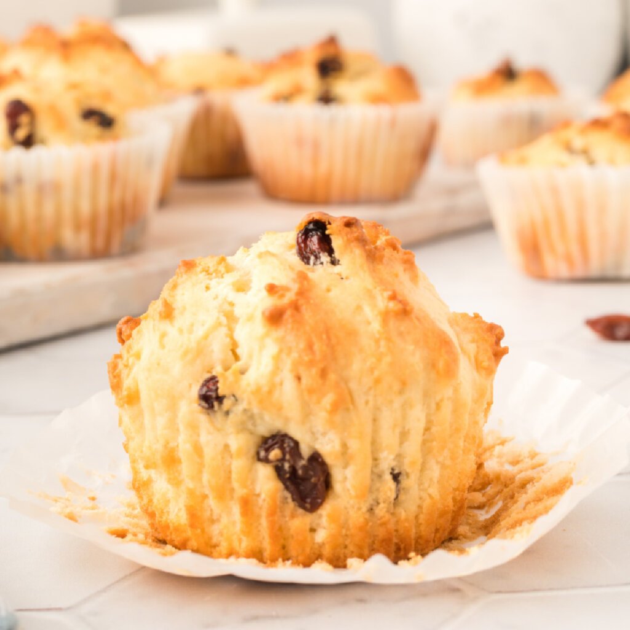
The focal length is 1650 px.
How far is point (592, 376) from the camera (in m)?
0.409
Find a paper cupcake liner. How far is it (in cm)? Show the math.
Pixel: (336, 149)
Endpoints: (245, 147), (429, 151)
Size in pixels = √((429 - 245)² + (151 - 147)²) = 184 px
Physical size ≈ 6.6 cm
Depth = focal length × physical size / size in pixels = 1650 × 6.6 / 184 = 59.2 cm
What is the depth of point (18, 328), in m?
0.453
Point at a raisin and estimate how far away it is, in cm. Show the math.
Pixel: (296, 470)
Endpoints: (267, 437), (323, 502)
Size in pixels = √((323 - 267)² + (502 - 437)²) = 86 px
Physical size ≈ 1.5 cm
Depth = focal length × physical size / size in pixels = 1650 × 1.5 / 86 = 28.8 cm
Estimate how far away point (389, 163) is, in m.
0.594
